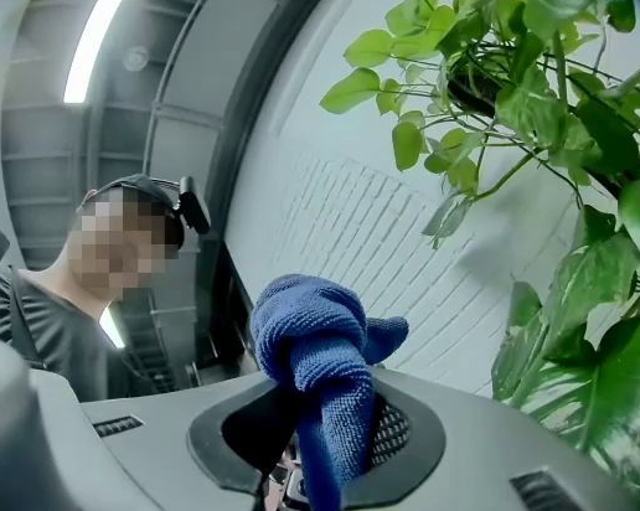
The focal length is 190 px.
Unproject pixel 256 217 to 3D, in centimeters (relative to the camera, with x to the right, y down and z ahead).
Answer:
(-55.7, -33.4, 159.0)

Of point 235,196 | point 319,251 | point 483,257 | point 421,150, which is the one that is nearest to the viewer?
point 421,150

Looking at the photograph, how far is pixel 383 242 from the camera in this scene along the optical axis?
0.76 metres

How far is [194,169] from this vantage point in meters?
1.44

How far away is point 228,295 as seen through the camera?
2199 millimetres

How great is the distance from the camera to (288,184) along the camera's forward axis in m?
1.25

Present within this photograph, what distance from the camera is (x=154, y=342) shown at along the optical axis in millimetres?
2132

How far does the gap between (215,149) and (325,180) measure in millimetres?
1446

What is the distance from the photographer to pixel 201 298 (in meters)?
2.40

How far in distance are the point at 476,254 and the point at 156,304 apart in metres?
2.96

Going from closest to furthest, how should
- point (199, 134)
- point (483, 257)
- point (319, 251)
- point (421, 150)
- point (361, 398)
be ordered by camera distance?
1. point (361, 398)
2. point (421, 150)
3. point (483, 257)
4. point (319, 251)
5. point (199, 134)

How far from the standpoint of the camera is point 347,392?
0.06 metres

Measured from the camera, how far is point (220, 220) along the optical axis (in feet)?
7.08

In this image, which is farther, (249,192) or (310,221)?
(249,192)

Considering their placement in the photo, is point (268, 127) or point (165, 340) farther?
point (165, 340)

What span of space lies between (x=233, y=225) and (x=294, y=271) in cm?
122.7

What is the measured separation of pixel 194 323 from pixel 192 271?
1.02 metres

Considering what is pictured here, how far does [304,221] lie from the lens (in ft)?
3.68

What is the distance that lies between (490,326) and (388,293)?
400 mm

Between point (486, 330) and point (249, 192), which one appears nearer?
point (486, 330)

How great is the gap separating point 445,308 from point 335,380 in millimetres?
697

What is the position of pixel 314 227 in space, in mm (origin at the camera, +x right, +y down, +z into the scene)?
(-32, -159, 1065)

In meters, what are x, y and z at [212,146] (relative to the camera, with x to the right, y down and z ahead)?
(-0.946, -0.975, 1.428)
